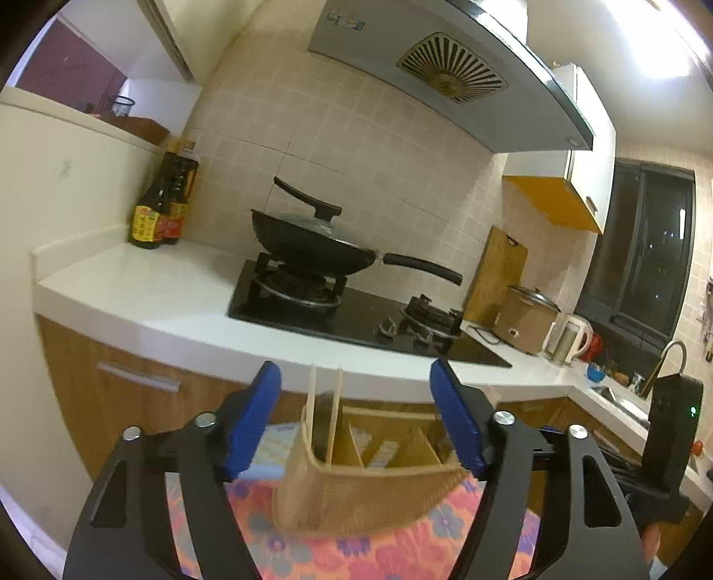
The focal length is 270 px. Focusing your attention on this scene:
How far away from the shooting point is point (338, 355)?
416 millimetres

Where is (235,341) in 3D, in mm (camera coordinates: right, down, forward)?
(-164, 61, 340)

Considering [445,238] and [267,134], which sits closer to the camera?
[267,134]

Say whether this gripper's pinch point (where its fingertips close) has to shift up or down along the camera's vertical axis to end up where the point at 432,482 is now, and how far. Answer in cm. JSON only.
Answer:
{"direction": "down", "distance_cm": 13.6}

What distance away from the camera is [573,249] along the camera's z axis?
1.127 meters

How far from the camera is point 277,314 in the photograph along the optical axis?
0.469 meters

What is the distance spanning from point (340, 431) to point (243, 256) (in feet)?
2.449

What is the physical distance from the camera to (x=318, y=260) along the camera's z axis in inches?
21.59

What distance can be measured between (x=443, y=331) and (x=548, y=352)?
0.753 meters

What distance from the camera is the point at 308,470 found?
166 millimetres

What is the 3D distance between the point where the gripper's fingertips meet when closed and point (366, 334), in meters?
0.403

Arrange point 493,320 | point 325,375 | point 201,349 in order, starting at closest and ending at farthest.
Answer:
point 201,349, point 325,375, point 493,320

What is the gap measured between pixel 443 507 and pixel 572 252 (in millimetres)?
1446

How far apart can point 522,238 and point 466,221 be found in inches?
16.40

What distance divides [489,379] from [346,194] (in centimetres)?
71.8

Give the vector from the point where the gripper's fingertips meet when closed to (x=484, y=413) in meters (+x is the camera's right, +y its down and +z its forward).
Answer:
(0.046, 0.007, -0.048)

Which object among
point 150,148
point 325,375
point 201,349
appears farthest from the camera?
point 150,148

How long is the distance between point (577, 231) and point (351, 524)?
1633mm

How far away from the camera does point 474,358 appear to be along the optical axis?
25.27 inches

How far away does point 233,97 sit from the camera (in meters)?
0.654

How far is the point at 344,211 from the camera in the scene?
91.0 centimetres

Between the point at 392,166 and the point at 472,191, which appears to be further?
the point at 472,191

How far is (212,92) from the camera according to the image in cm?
62.1

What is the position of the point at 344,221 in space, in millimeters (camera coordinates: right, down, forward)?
(-40, -257, 921)

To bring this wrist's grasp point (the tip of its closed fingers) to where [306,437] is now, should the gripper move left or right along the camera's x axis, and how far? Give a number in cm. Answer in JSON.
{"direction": "left", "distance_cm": 3.7}

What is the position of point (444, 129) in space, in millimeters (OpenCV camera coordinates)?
(353, -666, 910)

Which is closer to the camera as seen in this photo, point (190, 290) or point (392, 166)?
point (190, 290)
